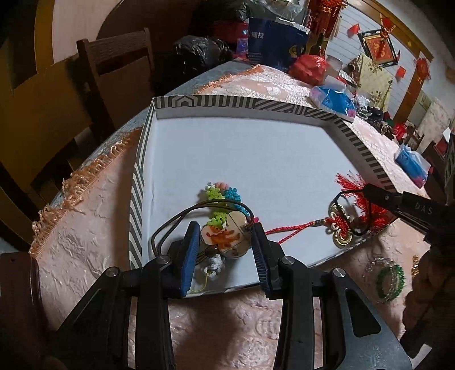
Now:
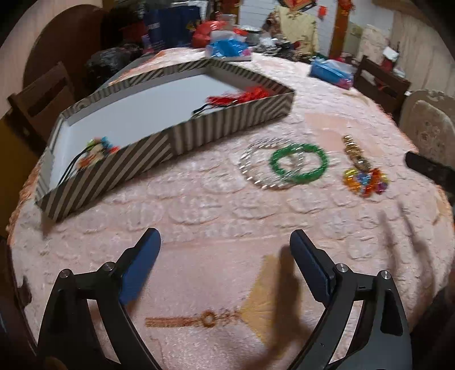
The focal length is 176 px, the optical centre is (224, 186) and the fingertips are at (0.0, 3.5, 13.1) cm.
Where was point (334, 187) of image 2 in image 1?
[399, 307]
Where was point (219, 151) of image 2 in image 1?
[353, 263]
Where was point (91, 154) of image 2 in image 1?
[230, 229]
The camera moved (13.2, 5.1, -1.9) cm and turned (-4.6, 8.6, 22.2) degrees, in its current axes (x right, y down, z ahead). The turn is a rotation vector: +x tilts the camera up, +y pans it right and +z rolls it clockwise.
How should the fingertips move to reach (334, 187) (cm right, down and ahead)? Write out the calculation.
In image 1: (399, 307)
Lens distortion: too large to triangulate
Depth ≈ 14.9 cm
Right of the camera ≈ 10.8 cm
Down from the camera ≈ 0.1 cm
From the fingertips = (right, down, depth) - fingertips = (10.8, 0.1, 14.9) - (0.0, 3.5, 13.1) = (10.8, -3.4, 1.8) cm
Between the fingers? no
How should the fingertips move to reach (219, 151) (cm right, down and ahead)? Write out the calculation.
In image 1: (353, 263)
Lens distortion: too large to triangulate
Depth ≈ 17.2 cm
Right of the camera = (x - centre x) × depth / focal length = (219 - 224) × 17.2 / 176 = -0.5 cm
Down from the camera = (y - centre y) × depth / focal length = (151 - 186) × 17.2 / 176 = -3.4 cm
From the fingertips = (right, down, depth) - fingertips = (-0.5, -3.4, 17.2) - (0.0, 3.5, 13.1) = (-0.5, -6.9, 4.1) cm
Between the fingers? no
